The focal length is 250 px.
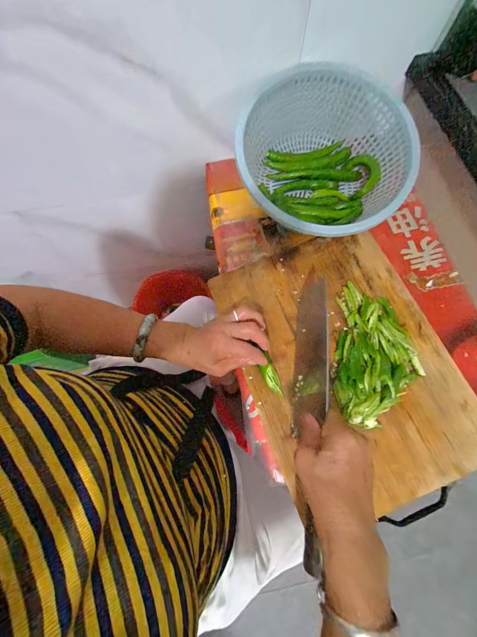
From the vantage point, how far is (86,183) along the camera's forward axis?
577mm

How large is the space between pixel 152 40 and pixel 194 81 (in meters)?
0.079

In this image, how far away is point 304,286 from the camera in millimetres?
422

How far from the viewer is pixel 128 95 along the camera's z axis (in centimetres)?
43.6

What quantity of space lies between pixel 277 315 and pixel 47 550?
34.2 centimetres

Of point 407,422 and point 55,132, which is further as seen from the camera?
point 55,132

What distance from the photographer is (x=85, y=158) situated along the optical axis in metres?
0.529

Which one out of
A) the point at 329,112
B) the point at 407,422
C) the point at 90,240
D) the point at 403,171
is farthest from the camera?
the point at 90,240

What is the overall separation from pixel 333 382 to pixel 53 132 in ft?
2.147

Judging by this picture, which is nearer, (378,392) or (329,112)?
(378,392)

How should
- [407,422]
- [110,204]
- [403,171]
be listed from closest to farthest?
1. [407,422]
2. [403,171]
3. [110,204]

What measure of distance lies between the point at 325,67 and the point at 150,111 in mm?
305

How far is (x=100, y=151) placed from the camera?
522mm

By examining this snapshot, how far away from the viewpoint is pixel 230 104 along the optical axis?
46.3cm

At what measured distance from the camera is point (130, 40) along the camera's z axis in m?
0.355

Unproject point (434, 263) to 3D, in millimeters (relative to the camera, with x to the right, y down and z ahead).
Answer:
(342, -96, 445)

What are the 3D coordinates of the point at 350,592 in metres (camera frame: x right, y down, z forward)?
(0.082, 0.200, 0.186)

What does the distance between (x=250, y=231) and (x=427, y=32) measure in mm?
410

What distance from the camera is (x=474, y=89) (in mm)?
395

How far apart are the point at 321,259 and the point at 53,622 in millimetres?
468

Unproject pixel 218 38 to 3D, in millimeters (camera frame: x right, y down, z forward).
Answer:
(-29, -408, 372)

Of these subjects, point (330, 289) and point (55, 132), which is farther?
point (55, 132)

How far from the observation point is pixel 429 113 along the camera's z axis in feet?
1.443
